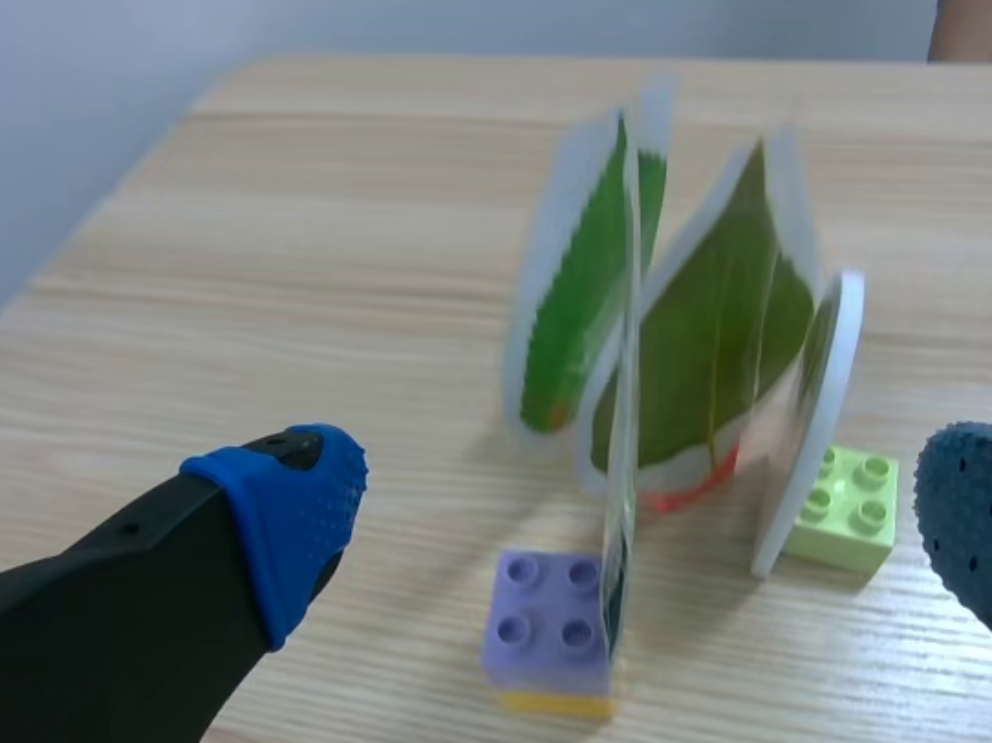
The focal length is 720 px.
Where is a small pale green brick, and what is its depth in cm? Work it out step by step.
Position in the image: (844, 529)
Endpoints: (834, 564), (865, 453)
Size in pixels = √((865 - 834)² + (564 - 453)²) = 115 px
Real size ≈ 3.6 cm
Depth = focal length · real size / size in pixels = 720 · 3.6 / 115 = 22.5 cm
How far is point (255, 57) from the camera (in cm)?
48.3
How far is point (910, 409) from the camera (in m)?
0.260
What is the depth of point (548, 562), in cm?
19.5
